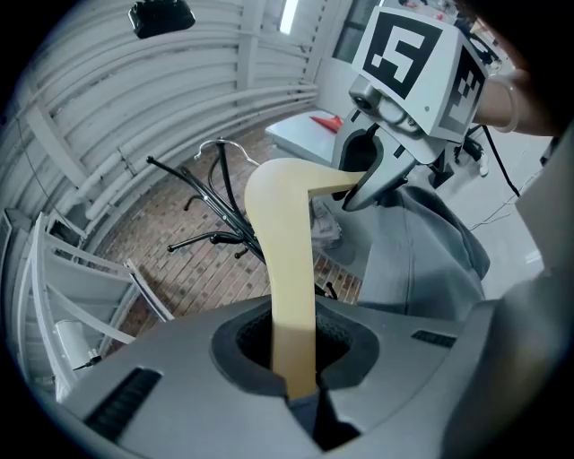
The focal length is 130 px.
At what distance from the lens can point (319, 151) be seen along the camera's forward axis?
37.7 cm

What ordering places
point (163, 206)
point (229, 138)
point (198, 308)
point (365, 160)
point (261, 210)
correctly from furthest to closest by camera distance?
point (229, 138) > point (163, 206) > point (198, 308) > point (365, 160) > point (261, 210)

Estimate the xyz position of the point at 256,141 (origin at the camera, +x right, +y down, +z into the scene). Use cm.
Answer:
(-35.4, -98.5, 135.6)

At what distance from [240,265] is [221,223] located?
317mm

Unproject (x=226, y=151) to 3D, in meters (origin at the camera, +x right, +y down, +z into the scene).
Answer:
(-0.626, -0.783, 1.194)

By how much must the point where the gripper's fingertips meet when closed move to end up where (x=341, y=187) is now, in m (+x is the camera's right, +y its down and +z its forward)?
(0.043, -0.093, 0.013)

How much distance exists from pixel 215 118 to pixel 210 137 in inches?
7.72

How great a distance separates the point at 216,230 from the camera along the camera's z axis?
2.724 feet

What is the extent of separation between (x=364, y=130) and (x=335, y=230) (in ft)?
0.82

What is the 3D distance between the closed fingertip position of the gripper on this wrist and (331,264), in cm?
86.0

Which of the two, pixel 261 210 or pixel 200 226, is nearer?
pixel 261 210

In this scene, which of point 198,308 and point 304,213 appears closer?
point 304,213

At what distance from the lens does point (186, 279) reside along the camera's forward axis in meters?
0.66

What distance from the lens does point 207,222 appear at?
83.9cm

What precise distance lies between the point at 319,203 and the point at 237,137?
1.55 metres

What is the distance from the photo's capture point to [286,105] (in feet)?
5.84

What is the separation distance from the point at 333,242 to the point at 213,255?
2.387ft

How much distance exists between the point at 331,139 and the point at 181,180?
118.2 centimetres

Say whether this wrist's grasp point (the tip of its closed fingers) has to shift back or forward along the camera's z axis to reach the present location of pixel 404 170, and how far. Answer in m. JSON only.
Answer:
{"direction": "back", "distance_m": 0.019}

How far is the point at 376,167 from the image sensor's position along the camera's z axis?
0.11 metres

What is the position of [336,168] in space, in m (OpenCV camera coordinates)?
(0.061, -0.076, 0.158)

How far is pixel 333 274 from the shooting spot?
867 millimetres

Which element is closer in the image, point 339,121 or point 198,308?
point 339,121

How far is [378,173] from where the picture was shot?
110 mm

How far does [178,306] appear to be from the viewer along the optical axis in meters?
0.58

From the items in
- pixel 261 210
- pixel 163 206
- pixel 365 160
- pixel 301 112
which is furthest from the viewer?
pixel 301 112

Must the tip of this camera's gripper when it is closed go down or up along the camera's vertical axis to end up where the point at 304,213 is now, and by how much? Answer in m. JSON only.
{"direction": "up", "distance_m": 0.064}
